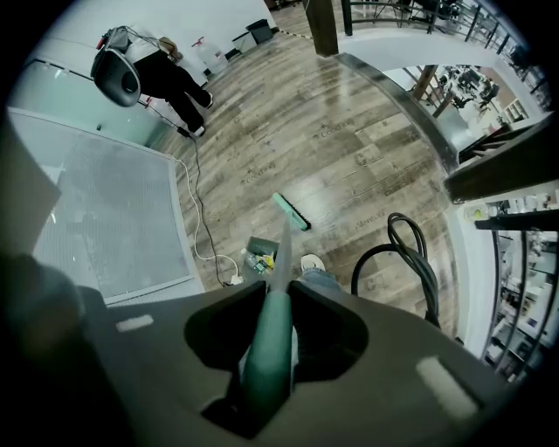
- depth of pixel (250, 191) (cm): 79.1
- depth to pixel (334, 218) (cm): 62.1
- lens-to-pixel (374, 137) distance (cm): 54.8
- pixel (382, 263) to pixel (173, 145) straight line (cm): 221.3
